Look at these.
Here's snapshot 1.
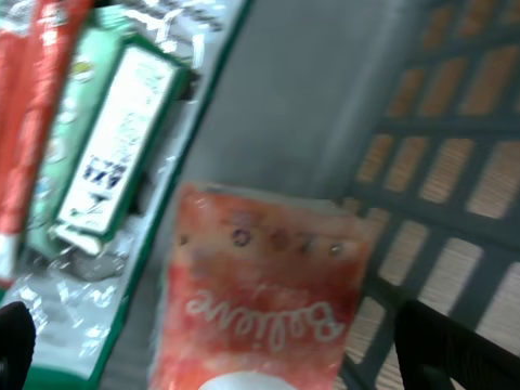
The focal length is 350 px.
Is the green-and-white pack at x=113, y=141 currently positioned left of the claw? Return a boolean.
True
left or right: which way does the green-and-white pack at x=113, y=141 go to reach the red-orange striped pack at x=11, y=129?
Left.
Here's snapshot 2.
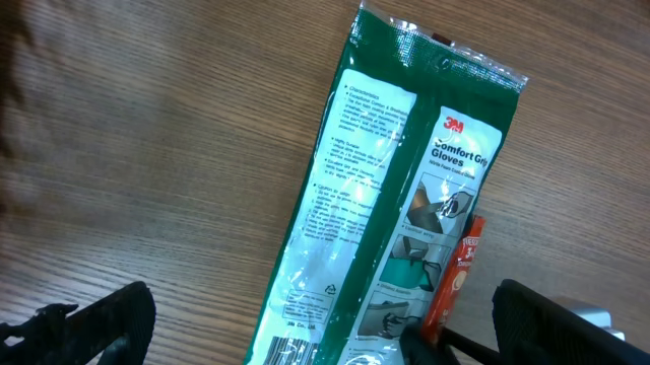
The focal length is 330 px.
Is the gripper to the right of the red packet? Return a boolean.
False
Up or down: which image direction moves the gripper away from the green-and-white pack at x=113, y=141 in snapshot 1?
Down.
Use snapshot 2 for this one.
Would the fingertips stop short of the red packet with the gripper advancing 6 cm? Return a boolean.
True
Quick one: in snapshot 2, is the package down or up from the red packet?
Up.
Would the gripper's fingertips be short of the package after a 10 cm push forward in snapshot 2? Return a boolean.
True
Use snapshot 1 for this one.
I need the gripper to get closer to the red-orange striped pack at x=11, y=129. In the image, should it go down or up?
Up.
